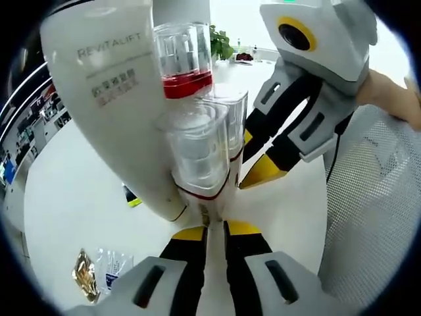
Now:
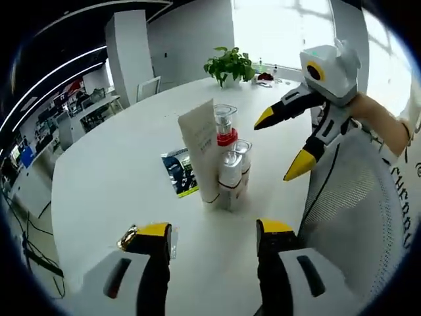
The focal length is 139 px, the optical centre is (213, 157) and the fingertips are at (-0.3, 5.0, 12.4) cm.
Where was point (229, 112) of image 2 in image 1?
[188, 27]
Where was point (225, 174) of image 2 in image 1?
[187, 164]
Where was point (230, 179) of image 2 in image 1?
[201, 177]
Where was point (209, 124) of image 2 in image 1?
[130, 38]
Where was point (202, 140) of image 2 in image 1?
[100, 68]
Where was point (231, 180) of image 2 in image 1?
[205, 179]
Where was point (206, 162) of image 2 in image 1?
[118, 130]
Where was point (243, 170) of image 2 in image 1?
[232, 151]
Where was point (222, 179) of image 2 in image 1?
[180, 177]
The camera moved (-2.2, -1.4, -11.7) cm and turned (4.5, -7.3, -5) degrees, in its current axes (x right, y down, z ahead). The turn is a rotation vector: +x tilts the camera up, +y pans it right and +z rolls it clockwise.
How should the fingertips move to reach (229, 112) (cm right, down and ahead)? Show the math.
Match in image 1: (188, 27)
Lens distortion: too large to triangulate
Estimated depth ≈ 18.6 cm
Right of the camera ≈ 2.3 cm
Down from the camera ≈ -6.2 cm
From the fingertips = (right, down, depth) - fingertips = (2.3, -6.2, 18.6) - (-0.3, 5.0, 12.4) = (2.6, -11.2, 6.2) cm
If I closed now, would that point be between the fingertips? no
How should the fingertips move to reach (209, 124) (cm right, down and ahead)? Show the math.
Match in image 1: (130, 38)
Lens distortion: too large to triangulate
Estimated depth ≈ 16.0 cm
Right of the camera = (x - centre x) × depth / focal length = (209 - 213) × 16.0 / 139 = -0.5 cm
Down from the camera = (y - centre y) × depth / focal length = (124 - 157) × 16.0 / 139 = -3.8 cm
From the fingertips = (right, down, depth) - fingertips = (-0.5, -3.8, 16.0) - (-0.3, 5.0, 12.4) = (-0.2, -8.8, 3.6) cm
If I closed now, would that point be between the fingertips? no
